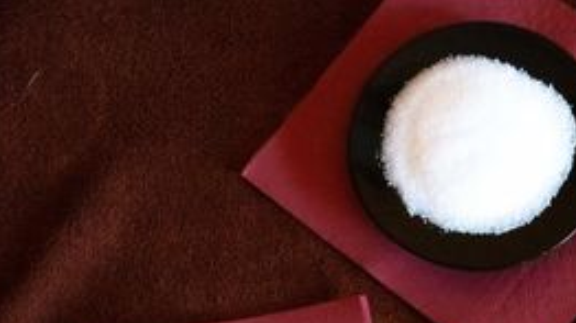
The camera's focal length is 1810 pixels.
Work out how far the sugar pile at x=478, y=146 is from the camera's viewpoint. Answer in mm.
644 mm
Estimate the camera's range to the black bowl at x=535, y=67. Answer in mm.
660 mm
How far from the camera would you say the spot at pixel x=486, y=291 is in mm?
656 mm
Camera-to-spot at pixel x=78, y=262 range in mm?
660 mm
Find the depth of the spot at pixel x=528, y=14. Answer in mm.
675 mm
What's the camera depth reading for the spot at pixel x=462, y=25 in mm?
661 mm
